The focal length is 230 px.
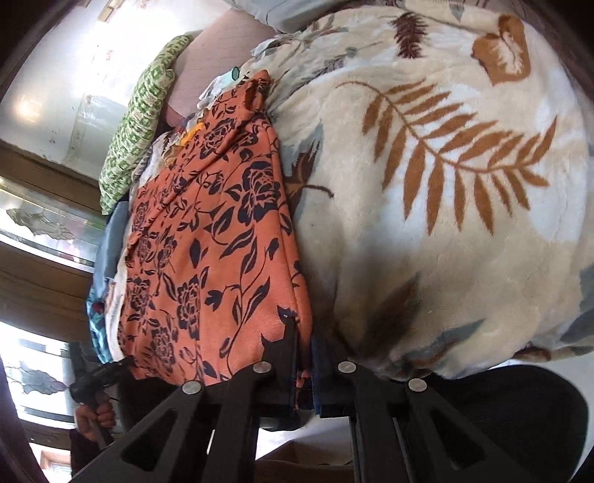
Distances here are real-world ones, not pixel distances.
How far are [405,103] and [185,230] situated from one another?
296 mm

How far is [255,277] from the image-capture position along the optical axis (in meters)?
0.173

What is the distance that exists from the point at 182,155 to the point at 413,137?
0.460 meters

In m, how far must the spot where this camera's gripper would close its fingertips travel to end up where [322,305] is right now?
0.028

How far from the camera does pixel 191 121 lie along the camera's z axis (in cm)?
53.2

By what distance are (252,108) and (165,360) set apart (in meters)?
0.383

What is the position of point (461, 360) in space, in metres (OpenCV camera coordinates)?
(0.098, 0.061, 0.105)

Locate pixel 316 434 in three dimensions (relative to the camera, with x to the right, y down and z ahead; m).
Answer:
(0.042, 0.505, 0.520)

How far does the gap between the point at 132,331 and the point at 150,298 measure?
0.126 metres

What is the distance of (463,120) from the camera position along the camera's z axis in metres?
0.111

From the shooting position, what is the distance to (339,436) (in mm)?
484

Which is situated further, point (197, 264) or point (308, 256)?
point (197, 264)

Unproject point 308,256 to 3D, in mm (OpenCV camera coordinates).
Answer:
(4, -3, 168)

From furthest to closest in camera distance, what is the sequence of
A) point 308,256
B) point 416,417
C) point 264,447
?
point 264,447, point 308,256, point 416,417

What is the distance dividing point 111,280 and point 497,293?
91.9 centimetres

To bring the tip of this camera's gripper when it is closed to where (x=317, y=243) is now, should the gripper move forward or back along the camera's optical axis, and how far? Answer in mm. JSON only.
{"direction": "forward", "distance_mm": 34}

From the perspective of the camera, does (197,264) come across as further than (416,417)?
Yes

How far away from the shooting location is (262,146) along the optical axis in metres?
0.231

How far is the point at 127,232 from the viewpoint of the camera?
0.632 metres

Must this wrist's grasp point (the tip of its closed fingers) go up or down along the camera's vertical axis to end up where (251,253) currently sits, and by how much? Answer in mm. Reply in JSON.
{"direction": "up", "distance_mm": 42}

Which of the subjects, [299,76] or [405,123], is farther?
[299,76]

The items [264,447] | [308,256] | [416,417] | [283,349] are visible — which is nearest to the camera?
[416,417]

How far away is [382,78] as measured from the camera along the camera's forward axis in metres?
0.148

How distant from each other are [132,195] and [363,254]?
92.8cm

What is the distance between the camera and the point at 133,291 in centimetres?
38.0

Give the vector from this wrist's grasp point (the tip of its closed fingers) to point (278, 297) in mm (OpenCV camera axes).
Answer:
(-17, -12, 20)

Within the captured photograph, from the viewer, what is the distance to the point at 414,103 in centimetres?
13.4
